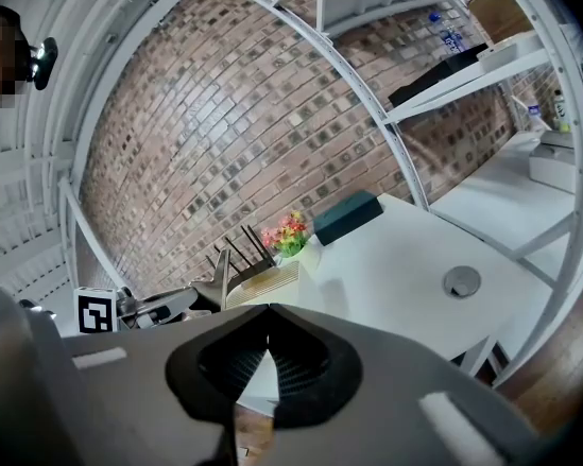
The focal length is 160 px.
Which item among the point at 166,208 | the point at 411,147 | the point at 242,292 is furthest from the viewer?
the point at 166,208

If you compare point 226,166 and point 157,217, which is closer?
point 226,166

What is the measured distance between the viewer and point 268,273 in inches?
13.24

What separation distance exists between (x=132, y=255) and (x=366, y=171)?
5.521ft

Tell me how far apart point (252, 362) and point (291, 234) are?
0.352 m

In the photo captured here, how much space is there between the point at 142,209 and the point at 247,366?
116.0cm

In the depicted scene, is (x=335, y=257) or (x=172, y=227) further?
(x=172, y=227)

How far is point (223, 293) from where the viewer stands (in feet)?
0.763

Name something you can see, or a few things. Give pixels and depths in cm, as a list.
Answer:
- container (266, 282): 33.6 cm

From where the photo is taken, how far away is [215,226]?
75.7 cm

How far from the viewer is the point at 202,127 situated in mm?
572

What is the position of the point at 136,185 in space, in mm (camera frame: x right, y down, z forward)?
(-948, -294, 706)

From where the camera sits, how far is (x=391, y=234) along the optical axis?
39.4 centimetres

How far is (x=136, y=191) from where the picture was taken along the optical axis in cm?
72.2

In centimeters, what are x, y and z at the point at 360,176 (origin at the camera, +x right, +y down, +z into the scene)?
(27.8, -22.1, 60.3)

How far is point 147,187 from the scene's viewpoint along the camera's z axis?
70.5cm

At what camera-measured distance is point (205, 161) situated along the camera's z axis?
634 millimetres

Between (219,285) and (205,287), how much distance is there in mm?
26
